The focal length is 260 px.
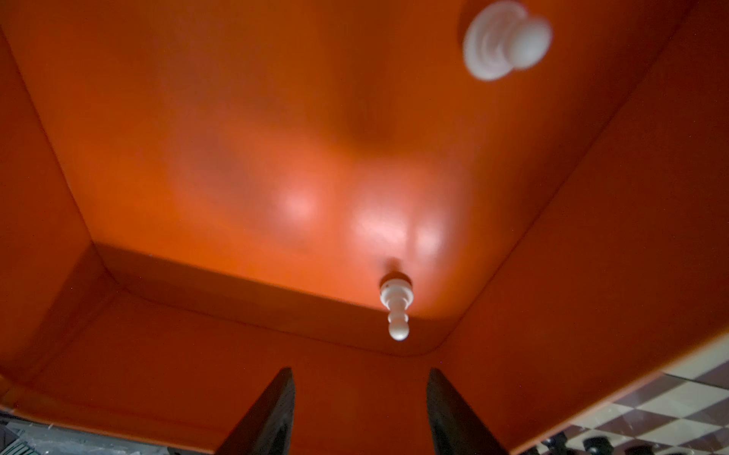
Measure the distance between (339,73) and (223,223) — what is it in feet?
0.241

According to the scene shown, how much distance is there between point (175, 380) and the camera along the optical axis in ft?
0.385

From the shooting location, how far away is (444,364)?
13.8 cm

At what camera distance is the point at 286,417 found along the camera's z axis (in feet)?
0.271

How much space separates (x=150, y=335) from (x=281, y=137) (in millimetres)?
119

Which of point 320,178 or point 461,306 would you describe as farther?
point 461,306

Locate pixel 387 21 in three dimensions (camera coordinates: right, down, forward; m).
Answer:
(0.008, -0.053, 0.069)

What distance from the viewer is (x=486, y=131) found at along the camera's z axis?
8.2cm

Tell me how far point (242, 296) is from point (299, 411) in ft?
0.195

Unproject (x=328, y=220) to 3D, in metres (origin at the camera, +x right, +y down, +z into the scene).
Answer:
(-0.012, -0.005, 0.105)

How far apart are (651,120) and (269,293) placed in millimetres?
149

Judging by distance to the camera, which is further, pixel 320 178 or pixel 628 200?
pixel 320 178

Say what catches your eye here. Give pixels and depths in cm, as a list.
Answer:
- white pawn [396, 311]: 11.0 cm

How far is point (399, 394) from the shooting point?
13.8 cm

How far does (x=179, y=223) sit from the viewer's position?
4.37 inches

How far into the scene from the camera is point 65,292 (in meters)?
0.113

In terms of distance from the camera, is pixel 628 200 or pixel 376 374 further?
pixel 376 374

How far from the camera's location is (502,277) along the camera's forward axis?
0.357ft
